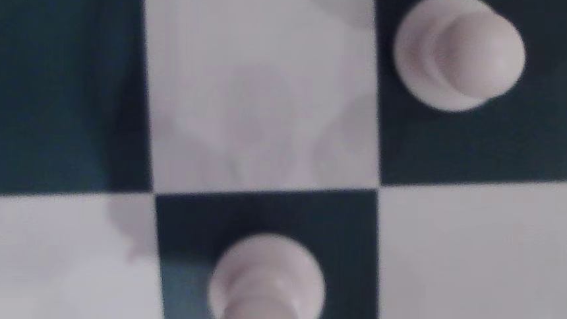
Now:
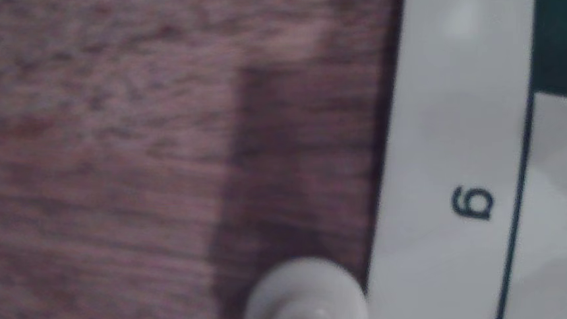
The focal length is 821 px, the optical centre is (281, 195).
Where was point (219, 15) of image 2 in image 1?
out of view
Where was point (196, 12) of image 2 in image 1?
out of view
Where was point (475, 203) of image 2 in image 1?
out of view
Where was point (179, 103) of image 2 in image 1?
out of view
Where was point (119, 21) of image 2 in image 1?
out of view
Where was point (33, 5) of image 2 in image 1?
out of view
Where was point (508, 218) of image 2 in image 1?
out of view
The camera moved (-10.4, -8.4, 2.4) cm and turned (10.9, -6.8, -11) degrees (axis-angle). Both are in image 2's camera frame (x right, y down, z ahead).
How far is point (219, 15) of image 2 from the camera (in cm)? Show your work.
Same point in image 1: out of view, so can't triangulate
Depth by eye: about 13.5 cm
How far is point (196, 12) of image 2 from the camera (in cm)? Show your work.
Same point in image 1: out of view, so can't triangulate
Depth by eye: about 13.5 cm
